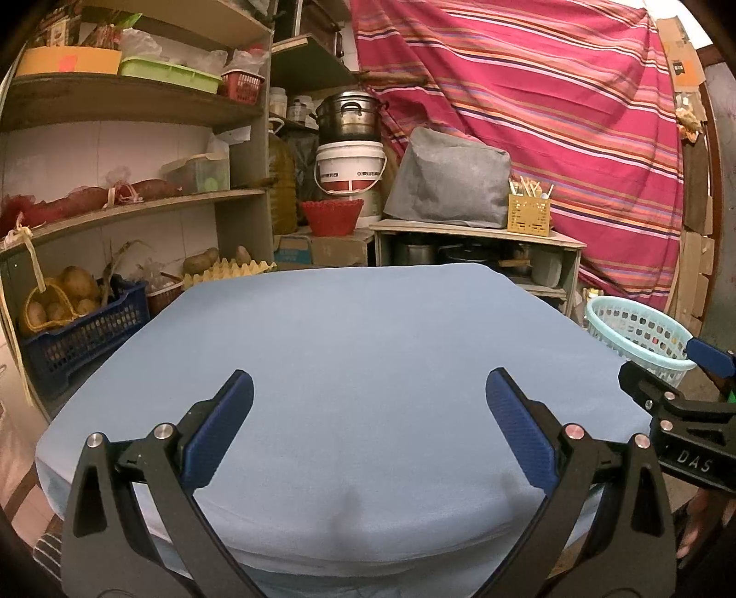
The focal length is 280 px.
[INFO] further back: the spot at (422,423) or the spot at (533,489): the spot at (422,423)
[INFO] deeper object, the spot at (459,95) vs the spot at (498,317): the spot at (459,95)
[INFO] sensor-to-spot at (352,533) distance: 5 in
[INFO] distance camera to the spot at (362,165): 42 in
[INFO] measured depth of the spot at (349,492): 6 in
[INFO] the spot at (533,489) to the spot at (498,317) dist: 12 in
